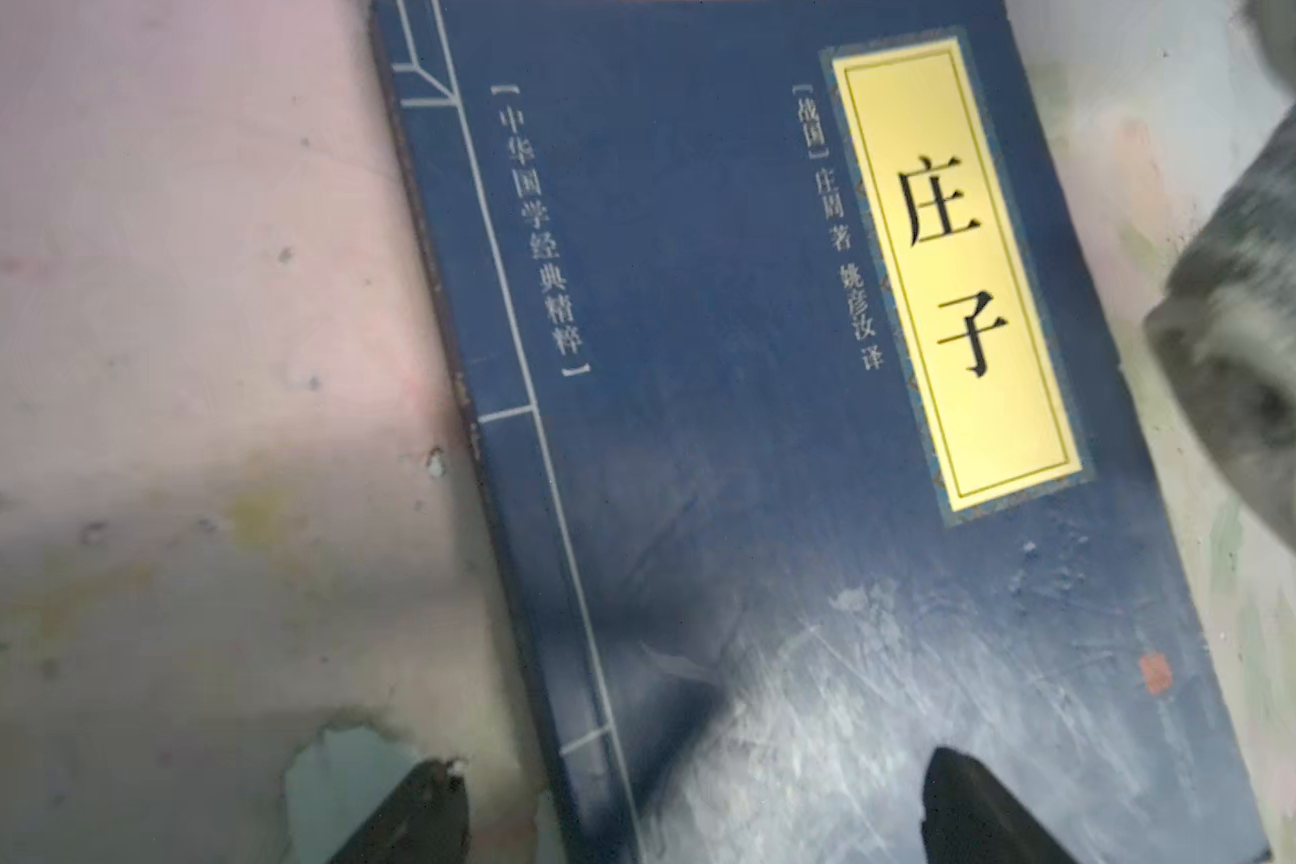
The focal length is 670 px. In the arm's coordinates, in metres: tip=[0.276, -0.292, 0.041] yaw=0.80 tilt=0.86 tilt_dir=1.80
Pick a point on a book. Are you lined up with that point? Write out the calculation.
Book: at (826, 504)
Going straight down, the gripper lands at: (657, 746)
Error right in the picture ≈ 0.032 m
Error up in the picture ≈ 0.035 m
Picture right, in the arm's axes = (cos(yaw), sin(yaw)) = (cos(0.80), sin(0.80)) = (0.697, 0.717)
Picture up, in the arm's axes = (-sin(yaw), cos(yaw)) = (-0.717, 0.697)
Move = error right × picture right + error up × picture up = 0.032 × (0.697, 0.717) + 0.035 × (-0.717, 0.697) = (-0.003, 0.047) m
Target = tip + move = (0.276, -0.292) + (-0.003, 0.047) = (0.273, -0.245) m
Length of the move = √((-0.003)² + 0.047²) = 0.047 m
Lined up (within 0.02 m)? 0.047 ≥ 0.02, so no
